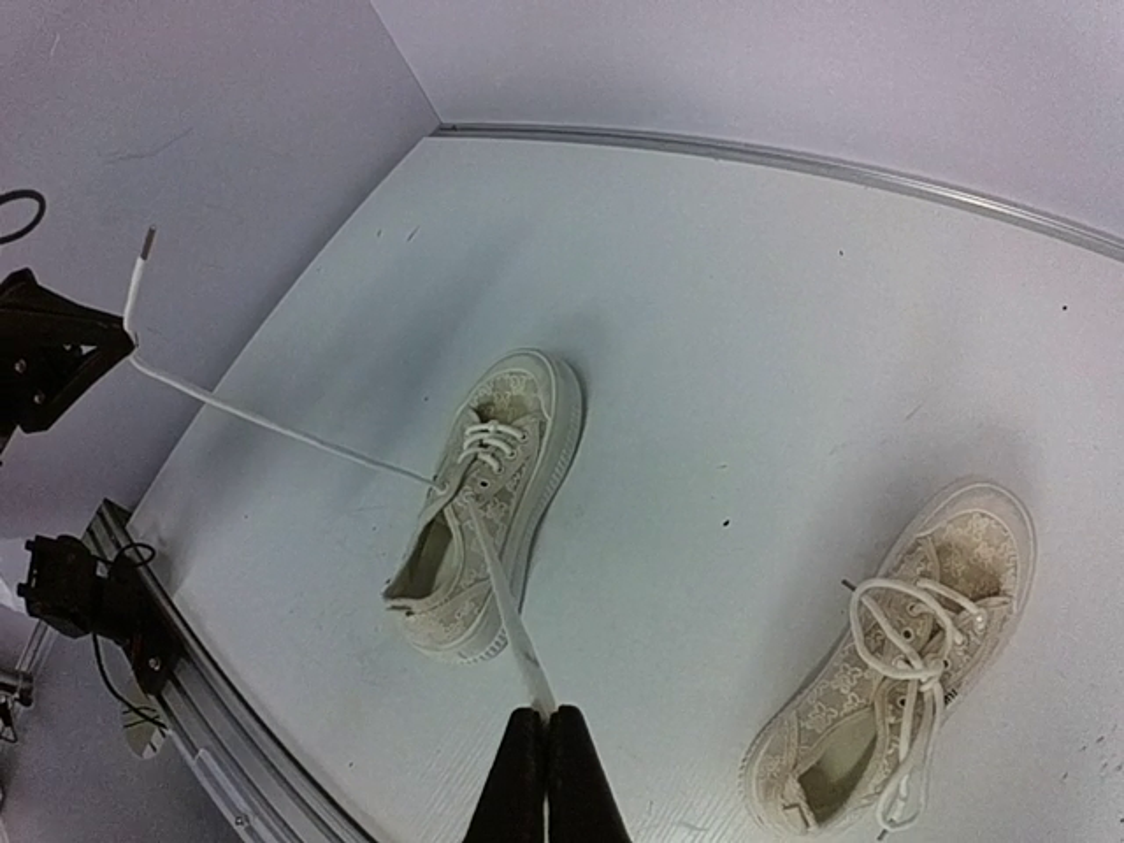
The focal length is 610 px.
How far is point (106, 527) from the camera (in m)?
0.634
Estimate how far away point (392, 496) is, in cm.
51.5
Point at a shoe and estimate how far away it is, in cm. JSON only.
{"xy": [517, 429], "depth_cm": 43.9}
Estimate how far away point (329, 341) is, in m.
0.660
